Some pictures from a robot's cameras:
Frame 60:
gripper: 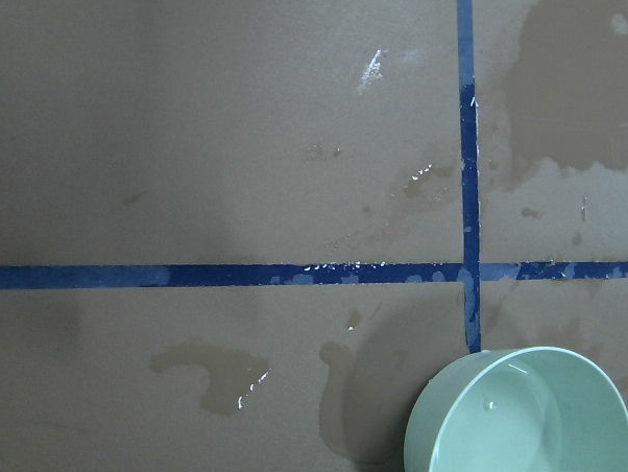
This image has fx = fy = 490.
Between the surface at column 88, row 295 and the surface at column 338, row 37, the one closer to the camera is the surface at column 88, row 295.
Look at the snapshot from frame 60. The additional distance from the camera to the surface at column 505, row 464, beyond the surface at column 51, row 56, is 5.3 cm.
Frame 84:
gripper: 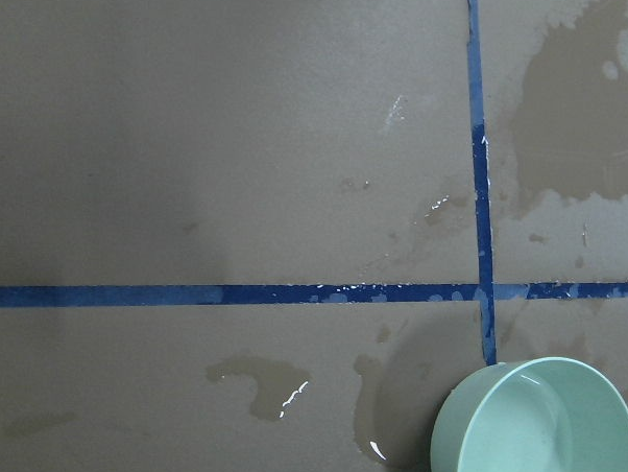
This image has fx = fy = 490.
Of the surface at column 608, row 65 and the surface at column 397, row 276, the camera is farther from the surface at column 608, row 65.
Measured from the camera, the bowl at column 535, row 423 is 28.9 cm away.
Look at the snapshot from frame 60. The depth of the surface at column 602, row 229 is 29.5 cm.
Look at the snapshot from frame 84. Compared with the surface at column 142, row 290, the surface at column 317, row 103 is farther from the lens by 3.7 cm.
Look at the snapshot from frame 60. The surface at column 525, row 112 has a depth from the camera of 28.1 cm.
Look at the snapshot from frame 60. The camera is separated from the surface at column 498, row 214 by 27.3 cm.
